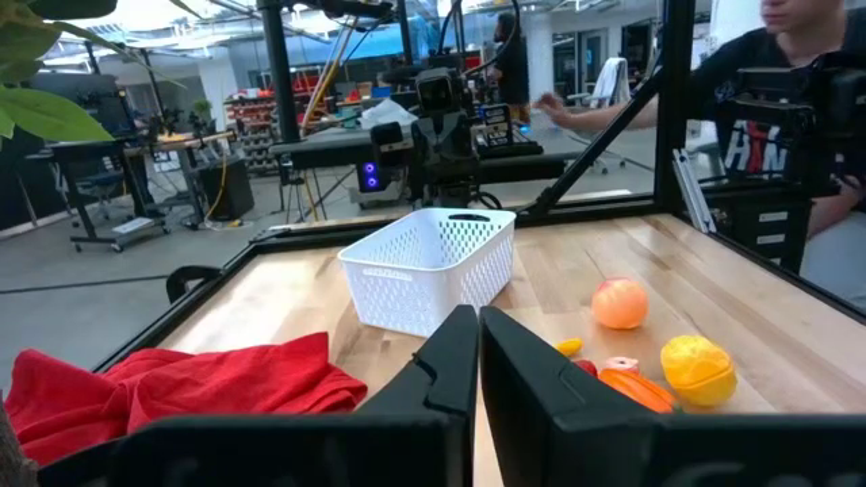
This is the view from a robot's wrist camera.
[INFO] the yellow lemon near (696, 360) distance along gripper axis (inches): 6.9
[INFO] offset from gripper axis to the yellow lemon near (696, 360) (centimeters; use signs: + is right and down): 17.9, 13.1
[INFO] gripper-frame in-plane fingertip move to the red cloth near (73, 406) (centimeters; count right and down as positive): -29.4, 17.6
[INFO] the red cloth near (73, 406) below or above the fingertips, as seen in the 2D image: below
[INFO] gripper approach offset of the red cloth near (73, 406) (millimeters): 178
